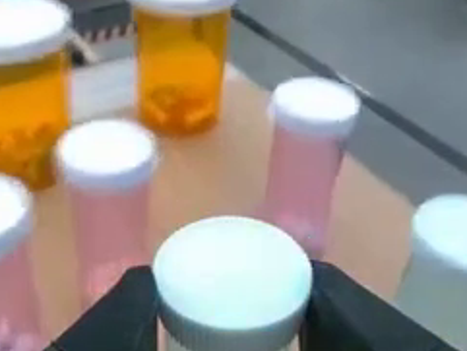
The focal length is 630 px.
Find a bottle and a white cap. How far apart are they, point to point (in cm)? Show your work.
Bottle: at (314, 103), depth ≈ 19.3 cm
White cap: at (233, 268), depth ≈ 10.3 cm
Difference in the image plane ≈ 5.3 cm
Depth difference = 19.3 - 10.3 = 9.0 cm
Straight-line distance = √(difference in the image plane² + depth difference²) = √(5.3² + 9.0²) = 10.4 cm
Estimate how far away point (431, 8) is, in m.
2.849
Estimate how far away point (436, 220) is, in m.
0.152
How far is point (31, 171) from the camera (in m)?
0.252
